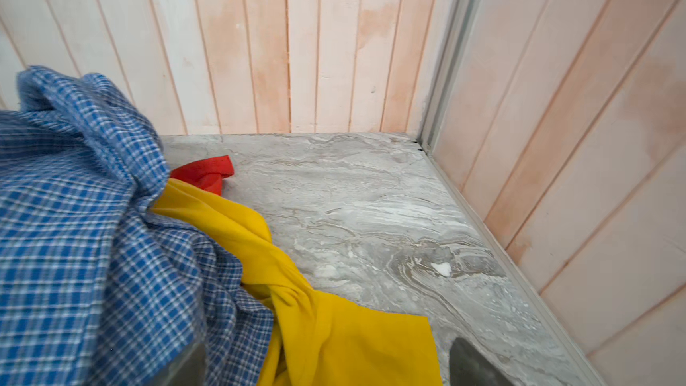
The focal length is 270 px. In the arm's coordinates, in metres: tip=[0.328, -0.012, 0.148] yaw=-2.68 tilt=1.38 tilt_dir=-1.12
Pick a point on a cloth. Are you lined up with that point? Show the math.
Cloth: at (96, 283)
Going straight down, the gripper lands: below the image
Offset right in the image ≈ -0.099 m
Offset up in the image ≈ 0.029 m
Image right, in the arm's axes = (cos(yaw), sin(yaw)) = (cos(-2.68), sin(-2.68)) = (-0.895, -0.445)
Image up, in the arm's axes = (-sin(yaw), cos(yaw)) = (0.445, -0.895)
Move = offset right * image right + offset up * image up = -0.099 * (-0.895, -0.445) + 0.029 * (0.445, -0.895) = (0.102, 0.018) m
Goal = tip + move = (0.328, -0.012) + (0.102, 0.018) = (0.430, 0.006) m
Distance to move = sqrt(0.102^2 + 0.018^2) = 0.104 m
Lined up (within 0.02 m)? 0.104 >= 0.02, so no
